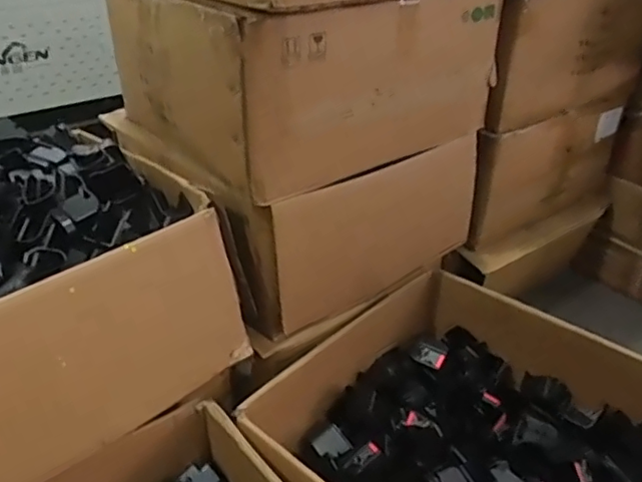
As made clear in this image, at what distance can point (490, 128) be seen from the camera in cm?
124.3

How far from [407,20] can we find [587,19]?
0.531 m

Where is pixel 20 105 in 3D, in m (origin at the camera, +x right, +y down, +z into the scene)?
(-1.178, -0.530, 2.314)

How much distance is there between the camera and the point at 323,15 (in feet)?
2.710

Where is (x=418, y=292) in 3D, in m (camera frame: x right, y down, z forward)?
(0.215, 0.113, 1.312)

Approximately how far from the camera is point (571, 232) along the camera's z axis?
5.363 ft

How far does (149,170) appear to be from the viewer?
109.4 centimetres

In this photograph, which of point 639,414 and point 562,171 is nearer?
point 639,414

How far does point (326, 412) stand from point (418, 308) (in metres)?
0.315

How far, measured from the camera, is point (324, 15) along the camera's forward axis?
828mm

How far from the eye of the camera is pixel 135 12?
3.345 feet

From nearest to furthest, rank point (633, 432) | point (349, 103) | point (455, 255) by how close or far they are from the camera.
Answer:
1. point (349, 103)
2. point (633, 432)
3. point (455, 255)

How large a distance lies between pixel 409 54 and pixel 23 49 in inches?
71.71

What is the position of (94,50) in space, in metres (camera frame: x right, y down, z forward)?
(-0.898, -0.755, 2.346)

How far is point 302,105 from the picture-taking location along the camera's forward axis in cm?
90.2

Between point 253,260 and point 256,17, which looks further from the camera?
point 253,260

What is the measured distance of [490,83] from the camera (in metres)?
1.186

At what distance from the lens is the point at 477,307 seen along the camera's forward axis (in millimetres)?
1297

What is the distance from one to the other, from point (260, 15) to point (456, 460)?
2.627 ft

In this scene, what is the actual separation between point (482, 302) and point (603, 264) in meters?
0.780

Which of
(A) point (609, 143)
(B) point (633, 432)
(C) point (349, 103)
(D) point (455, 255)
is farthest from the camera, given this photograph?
(A) point (609, 143)

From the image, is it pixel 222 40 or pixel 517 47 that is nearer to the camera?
pixel 222 40

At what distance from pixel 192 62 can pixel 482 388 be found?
87.8 cm
